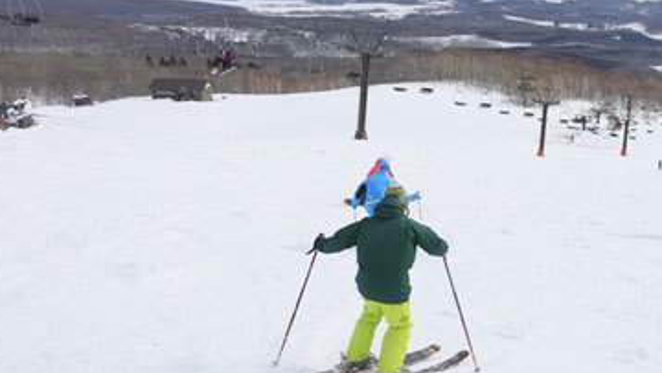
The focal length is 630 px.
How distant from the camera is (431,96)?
50723 mm

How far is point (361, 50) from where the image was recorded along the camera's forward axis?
27.5 m

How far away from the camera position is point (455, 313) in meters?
7.43

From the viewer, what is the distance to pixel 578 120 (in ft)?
169

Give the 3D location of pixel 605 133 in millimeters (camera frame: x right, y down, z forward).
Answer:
(23263, -4455, 51600)

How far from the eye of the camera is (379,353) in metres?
6.02

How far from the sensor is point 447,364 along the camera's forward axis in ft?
19.5

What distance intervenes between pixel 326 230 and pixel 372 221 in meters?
5.77

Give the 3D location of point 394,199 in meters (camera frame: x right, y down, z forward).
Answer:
(0.54, 0.11, 5.23)

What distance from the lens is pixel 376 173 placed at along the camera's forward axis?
27.0 feet

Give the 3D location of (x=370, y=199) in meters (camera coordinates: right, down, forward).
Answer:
(0.52, 0.16, 8.00)

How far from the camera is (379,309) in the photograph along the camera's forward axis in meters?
5.53

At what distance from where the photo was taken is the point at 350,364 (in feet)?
18.9
